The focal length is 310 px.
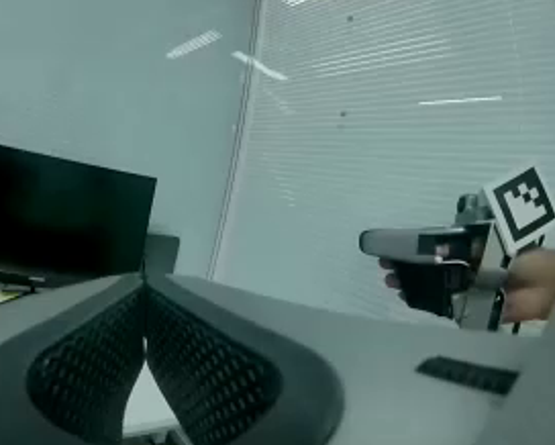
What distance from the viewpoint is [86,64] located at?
76.7 centimetres

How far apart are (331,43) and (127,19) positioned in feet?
2.52

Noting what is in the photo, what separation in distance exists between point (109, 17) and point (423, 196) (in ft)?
3.75

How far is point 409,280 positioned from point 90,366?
343 mm

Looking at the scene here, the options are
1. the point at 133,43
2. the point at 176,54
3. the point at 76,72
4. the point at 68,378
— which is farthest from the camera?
the point at 176,54

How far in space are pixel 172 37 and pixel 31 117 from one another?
62.8 cm

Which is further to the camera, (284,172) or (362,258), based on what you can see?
(284,172)

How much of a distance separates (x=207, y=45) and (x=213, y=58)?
5.9 centimetres

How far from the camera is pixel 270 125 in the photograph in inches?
48.79

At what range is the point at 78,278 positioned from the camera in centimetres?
75.8

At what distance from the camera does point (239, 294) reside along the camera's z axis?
0.10 m

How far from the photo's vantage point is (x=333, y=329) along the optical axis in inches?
3.35

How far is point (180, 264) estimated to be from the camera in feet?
4.03

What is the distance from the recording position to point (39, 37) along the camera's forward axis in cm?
62.7

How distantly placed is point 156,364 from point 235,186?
1.25 meters

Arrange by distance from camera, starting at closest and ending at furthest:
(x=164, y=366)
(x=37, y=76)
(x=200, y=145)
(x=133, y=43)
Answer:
(x=164, y=366) → (x=37, y=76) → (x=133, y=43) → (x=200, y=145)

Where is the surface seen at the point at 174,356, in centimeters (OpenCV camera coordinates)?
(-3.0, 4.5, 9.9)

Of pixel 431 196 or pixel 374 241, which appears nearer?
pixel 374 241

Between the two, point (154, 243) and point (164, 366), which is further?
point (154, 243)

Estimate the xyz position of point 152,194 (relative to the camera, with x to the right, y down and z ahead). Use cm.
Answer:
(-36.3, -7.0, 86.9)

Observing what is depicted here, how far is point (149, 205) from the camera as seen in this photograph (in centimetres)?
87.0

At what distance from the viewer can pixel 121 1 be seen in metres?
0.80

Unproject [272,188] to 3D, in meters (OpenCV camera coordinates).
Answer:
(-0.017, -0.126, 1.220)
